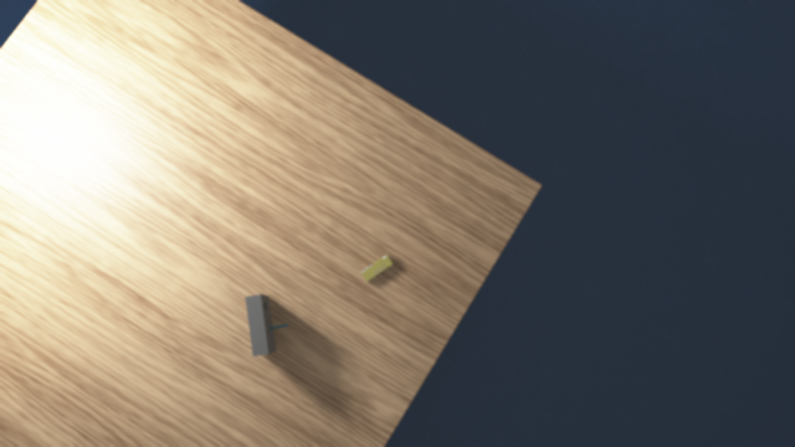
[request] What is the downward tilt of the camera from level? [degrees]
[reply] 82°
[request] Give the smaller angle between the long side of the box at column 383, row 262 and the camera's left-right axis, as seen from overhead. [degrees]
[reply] 34°
